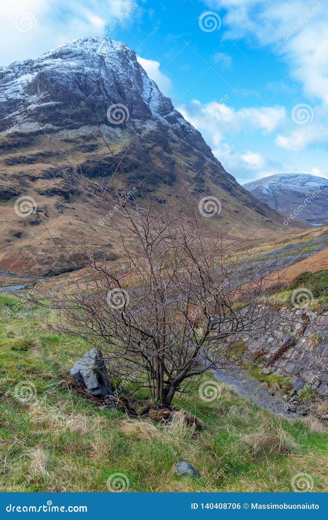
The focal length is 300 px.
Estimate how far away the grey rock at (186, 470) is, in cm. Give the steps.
Opposite edges: (175, 470), (198, 473)
True size ≈ 25.4 cm
Apparent size = √((198 − 175)² + (473 − 470)²) = 23 px
Distance from the camera = focal length × true size / apparent size = 300 × 25.4 / 23 = 331.3 cm
